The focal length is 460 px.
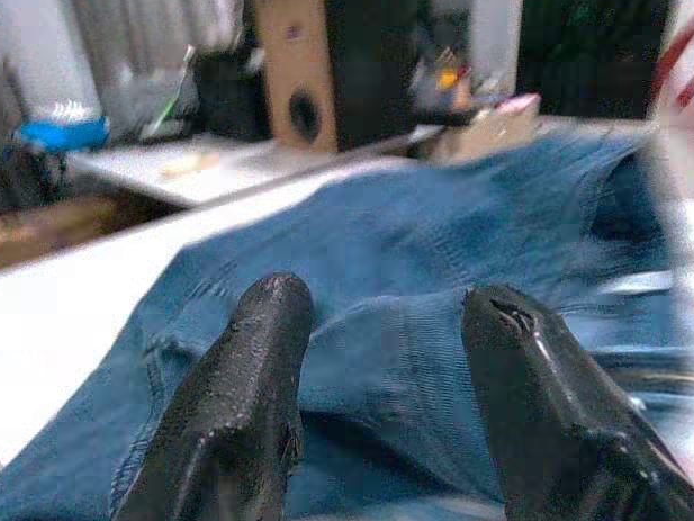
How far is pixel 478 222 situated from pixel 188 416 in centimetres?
26.8

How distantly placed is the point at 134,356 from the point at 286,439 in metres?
0.269

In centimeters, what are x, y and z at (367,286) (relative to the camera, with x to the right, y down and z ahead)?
(1.3, 1.7, 29.1)

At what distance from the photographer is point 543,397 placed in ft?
0.212

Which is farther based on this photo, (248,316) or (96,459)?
(96,459)

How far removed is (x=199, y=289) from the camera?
1.107 ft

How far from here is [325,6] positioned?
0.865 m

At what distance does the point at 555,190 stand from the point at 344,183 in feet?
0.735

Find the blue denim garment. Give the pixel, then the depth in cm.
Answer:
[434, 248], 29.2 cm

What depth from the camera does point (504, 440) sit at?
7.8cm

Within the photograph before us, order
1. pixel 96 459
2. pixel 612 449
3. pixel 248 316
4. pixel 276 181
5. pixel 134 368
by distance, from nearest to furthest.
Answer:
pixel 612 449
pixel 248 316
pixel 96 459
pixel 134 368
pixel 276 181

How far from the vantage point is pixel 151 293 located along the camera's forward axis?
13.67 inches

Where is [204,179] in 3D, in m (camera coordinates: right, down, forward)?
(-0.284, -0.160, 0.912)

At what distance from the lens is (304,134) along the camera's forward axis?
1069 millimetres

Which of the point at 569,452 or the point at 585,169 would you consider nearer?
the point at 569,452

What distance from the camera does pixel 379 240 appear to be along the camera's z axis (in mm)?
319

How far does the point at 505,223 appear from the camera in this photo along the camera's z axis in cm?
29.9

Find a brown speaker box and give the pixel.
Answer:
[289,69]
